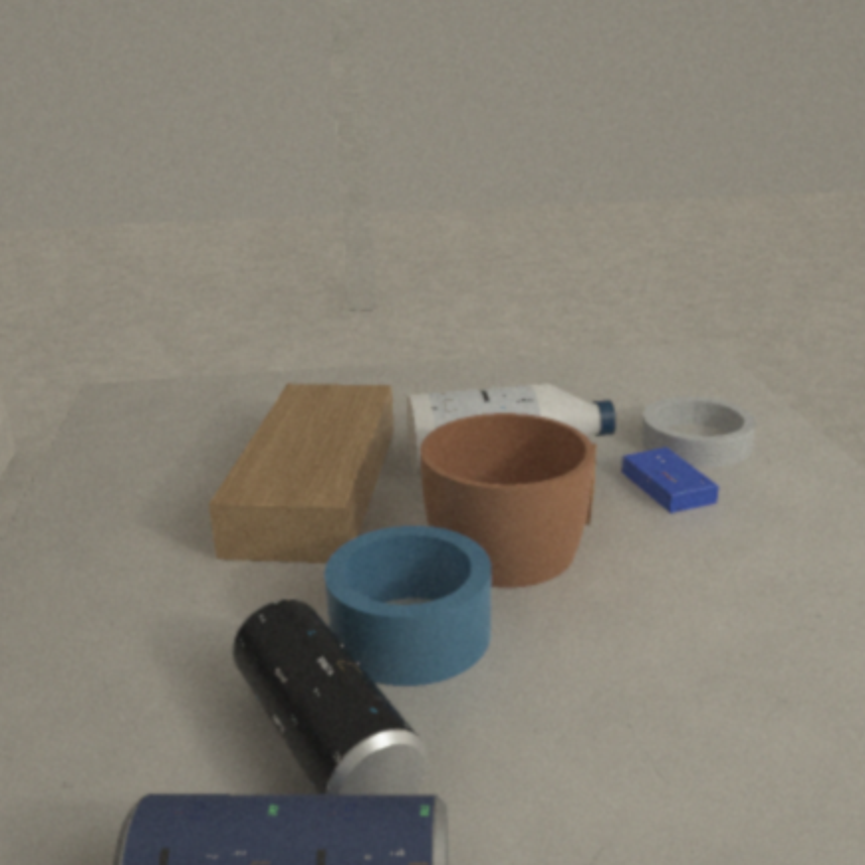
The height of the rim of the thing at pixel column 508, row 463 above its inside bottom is 0.074 m.
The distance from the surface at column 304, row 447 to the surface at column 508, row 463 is 0.156 m.
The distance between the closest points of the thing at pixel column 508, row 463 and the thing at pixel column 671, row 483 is 0.080 m.
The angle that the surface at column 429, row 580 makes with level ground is 90°.
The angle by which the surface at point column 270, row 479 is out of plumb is 90°.
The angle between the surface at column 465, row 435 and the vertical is 1°.
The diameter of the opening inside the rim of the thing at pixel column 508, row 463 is 0.107 m.
